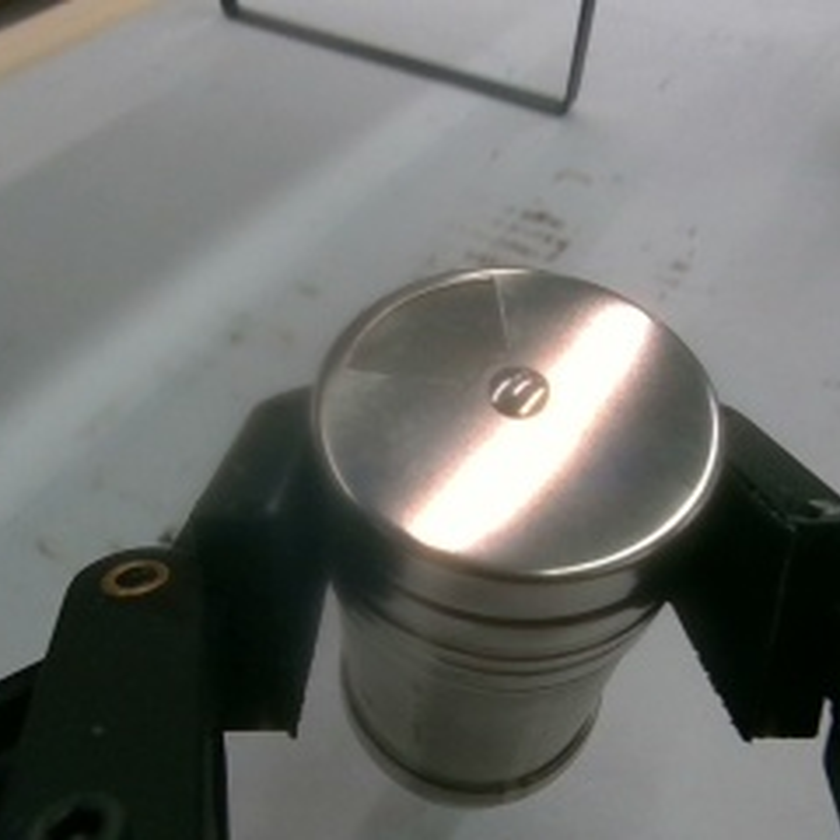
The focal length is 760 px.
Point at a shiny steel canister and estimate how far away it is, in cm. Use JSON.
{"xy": [540, 516], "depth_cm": 6.9}
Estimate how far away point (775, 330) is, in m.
0.25
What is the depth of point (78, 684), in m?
0.06
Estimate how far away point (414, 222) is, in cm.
28.6
